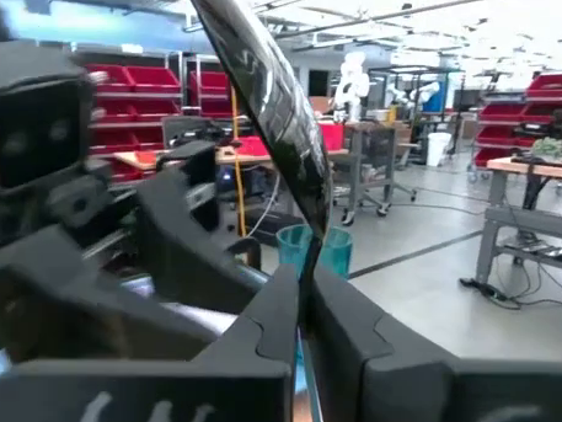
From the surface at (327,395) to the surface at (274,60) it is 2.6 inches.
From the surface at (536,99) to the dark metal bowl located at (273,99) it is 179.7 inches.
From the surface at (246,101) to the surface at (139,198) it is 4.2 inches.
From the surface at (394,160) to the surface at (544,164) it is 71.0 inches.
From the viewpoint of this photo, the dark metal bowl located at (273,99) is 2.9 inches away.
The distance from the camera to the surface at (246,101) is 2.8 inches.
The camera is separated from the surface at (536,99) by 150.5 inches.
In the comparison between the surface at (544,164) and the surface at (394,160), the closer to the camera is the surface at (544,164).
